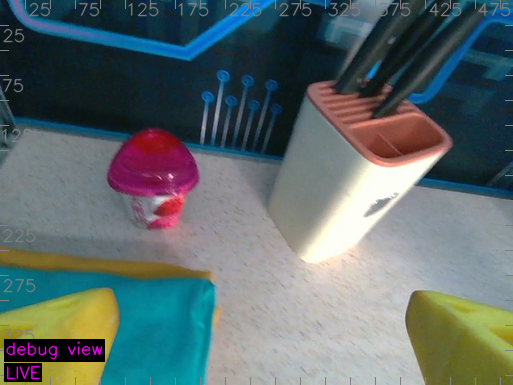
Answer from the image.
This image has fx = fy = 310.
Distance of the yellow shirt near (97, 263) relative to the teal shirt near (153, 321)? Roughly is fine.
That's roughly 11 centimeters.
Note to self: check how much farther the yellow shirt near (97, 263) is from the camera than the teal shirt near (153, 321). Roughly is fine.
7 centimeters behind.
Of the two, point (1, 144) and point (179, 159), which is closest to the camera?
Point (179, 159) is the nearer one.
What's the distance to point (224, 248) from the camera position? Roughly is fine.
Somewhere near 42 centimeters.
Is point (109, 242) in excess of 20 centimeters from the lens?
Yes
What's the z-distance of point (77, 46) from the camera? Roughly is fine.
Point (77, 46) sits about 42 centimeters away.
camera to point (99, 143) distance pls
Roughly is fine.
Roughly 48 centimeters from the viewpoint.
